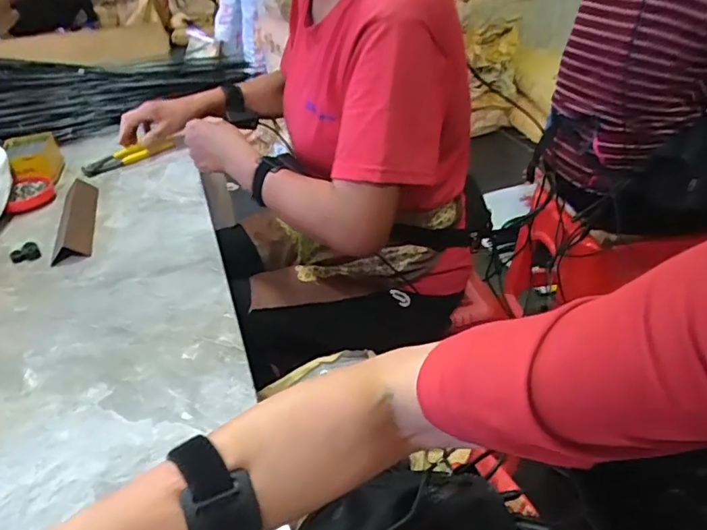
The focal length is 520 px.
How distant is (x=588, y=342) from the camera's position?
23.6 cm

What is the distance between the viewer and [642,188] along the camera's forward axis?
37.46 inches

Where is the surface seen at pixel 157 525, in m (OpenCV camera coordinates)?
(-0.093, 0.124, 0.248)

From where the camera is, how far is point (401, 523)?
1.776 ft

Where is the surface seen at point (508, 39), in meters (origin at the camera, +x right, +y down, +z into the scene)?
(0.668, -0.970, 2.243)

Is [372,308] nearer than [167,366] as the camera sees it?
No

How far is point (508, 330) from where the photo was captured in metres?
0.27

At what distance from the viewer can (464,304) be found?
0.99 meters

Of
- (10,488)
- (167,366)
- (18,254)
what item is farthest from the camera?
(18,254)

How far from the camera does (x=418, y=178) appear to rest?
65.8 centimetres

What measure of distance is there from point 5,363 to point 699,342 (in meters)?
0.59

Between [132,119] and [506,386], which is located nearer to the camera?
[506,386]

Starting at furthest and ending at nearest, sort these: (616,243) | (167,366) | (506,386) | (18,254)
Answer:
(616,243)
(18,254)
(167,366)
(506,386)

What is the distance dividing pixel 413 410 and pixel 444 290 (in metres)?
0.58

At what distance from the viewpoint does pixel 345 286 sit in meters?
0.84

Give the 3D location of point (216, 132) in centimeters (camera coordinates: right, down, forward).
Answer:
(-19.1, -18.4, 72.6)

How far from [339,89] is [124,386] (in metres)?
0.41

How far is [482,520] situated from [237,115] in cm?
78.8

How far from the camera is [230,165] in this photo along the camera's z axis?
2.445ft

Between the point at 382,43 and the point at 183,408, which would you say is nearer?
the point at 183,408

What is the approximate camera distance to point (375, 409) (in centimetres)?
30.0

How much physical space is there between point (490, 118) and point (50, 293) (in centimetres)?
222.0

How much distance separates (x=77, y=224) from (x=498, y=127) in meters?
2.21
